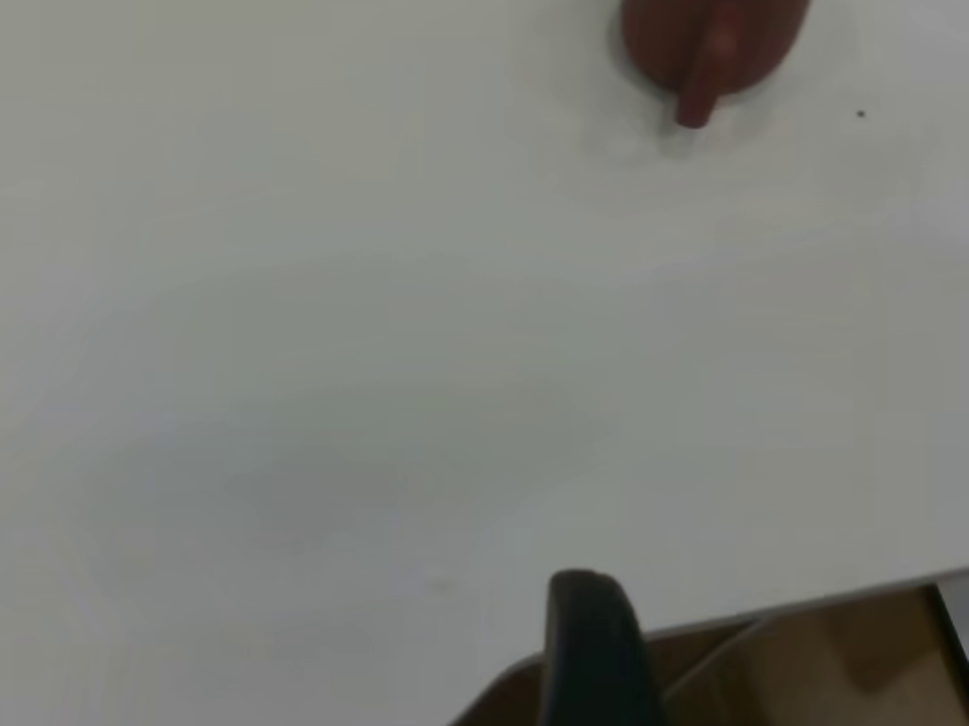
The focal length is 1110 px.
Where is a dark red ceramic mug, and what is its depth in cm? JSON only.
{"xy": [712, 15], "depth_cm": 51.6}
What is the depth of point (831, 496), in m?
0.485
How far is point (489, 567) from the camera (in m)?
0.470
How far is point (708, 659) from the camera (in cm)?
131.4
